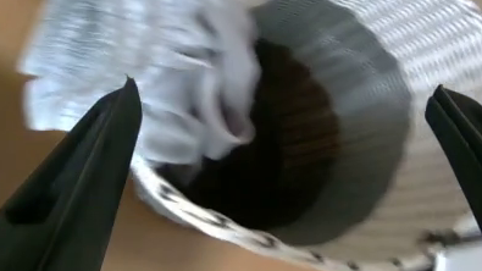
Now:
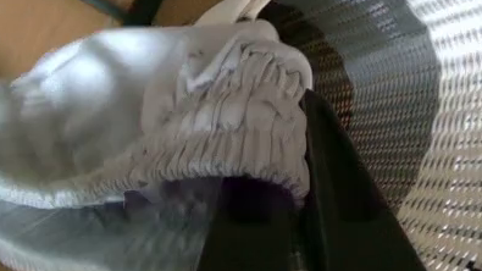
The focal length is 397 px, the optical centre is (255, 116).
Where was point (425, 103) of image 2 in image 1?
[399, 127]
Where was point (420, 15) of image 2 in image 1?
[392, 50]
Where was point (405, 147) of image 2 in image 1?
[385, 166]
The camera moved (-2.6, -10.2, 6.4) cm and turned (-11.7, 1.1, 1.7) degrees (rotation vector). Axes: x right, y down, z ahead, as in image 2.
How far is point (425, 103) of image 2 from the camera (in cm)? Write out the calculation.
Same point in image 1: (399, 127)
Lens distortion: small
Without the rotation = (399, 127) rotated by (11.7, -1.1, -1.7) degrees = (392, 41)
Shift in y = 41 − 103 = -62 px
Pixels from centre = 41 − 116 = -75 px
Depth = (focal length × move down − pixels from centre × move ahead) ÷ shift = (397 × (-10.2) − (-75) × 6.4) ÷ (-62) = (-4049.4 − (-480)) ÷ (-62) = -3569.4 ÷ (-62) = 57.6 cm
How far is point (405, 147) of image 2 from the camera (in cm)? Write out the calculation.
Same point in image 1: (385, 166)
Lens distortion: small
Without the rotation = (385, 166) rotated by (11.7, -1.1, -1.7) degrees = (376, 81)
Shift in y = 81 − 147 = -66 px
Pixels from centre = 81 − 116 = -35 px
Depth = (focal length × move down − pixels from centre × move ahead) ÷ shift = (397 × (-10.2) − (-35) × 6.4) ÷ (-66) = (-4049.4 − (-224)) ÷ (-66) = -3825.4 ÷ (-66) = 58.0 cm
